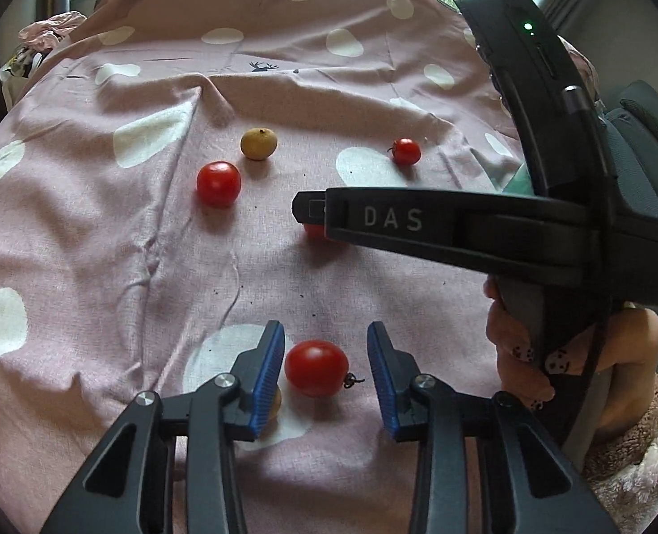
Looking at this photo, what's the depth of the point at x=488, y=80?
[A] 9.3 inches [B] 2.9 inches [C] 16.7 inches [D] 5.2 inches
[C] 16.7 inches

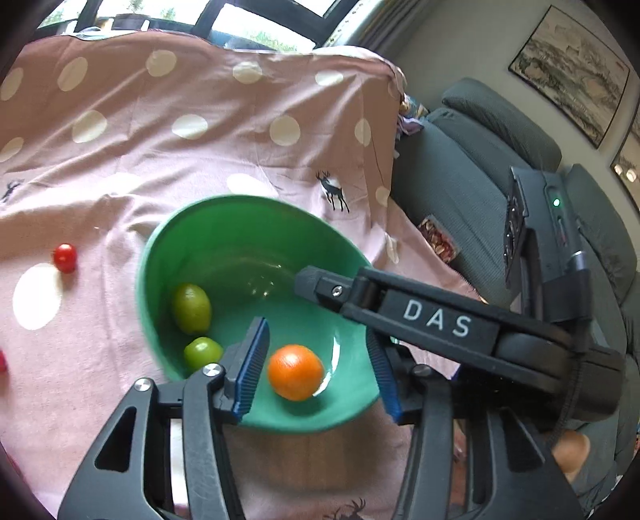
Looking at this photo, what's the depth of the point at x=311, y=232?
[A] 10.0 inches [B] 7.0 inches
[A] 10.0 inches

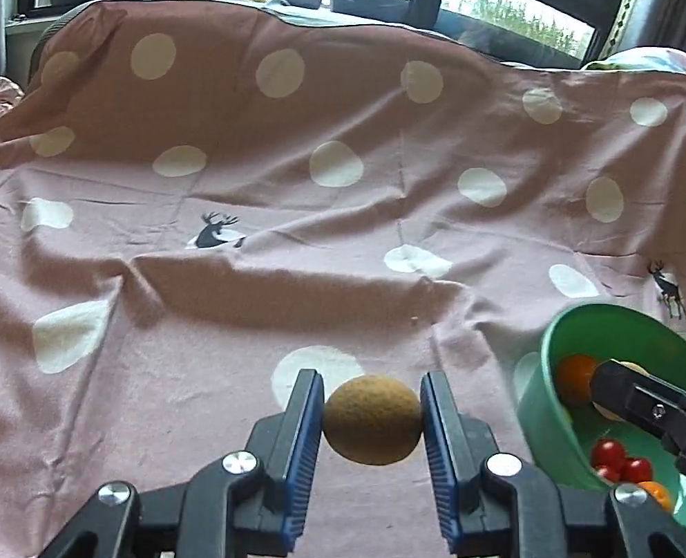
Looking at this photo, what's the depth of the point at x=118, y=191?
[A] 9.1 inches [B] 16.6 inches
[B] 16.6 inches

